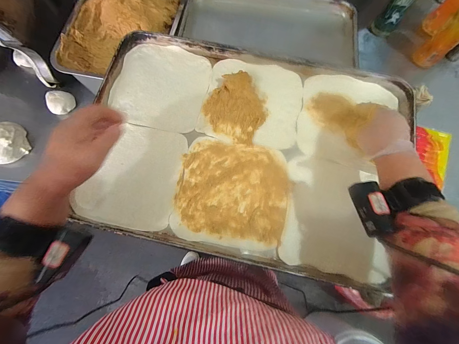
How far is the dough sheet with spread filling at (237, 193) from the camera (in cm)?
40.1
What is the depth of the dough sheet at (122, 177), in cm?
41.0
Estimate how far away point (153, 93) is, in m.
0.458
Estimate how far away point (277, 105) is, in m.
0.428
